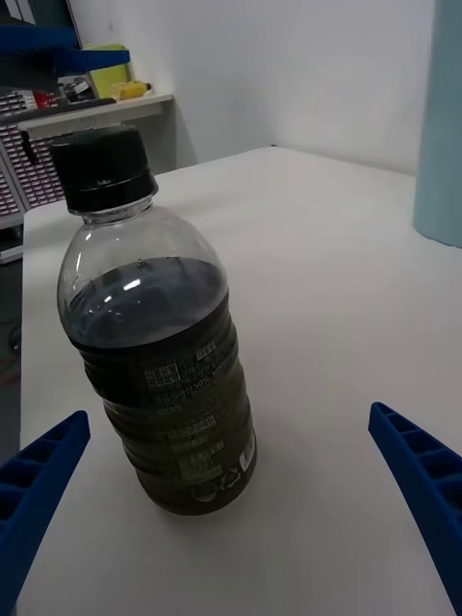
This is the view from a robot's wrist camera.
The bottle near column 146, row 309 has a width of 0.061 m.
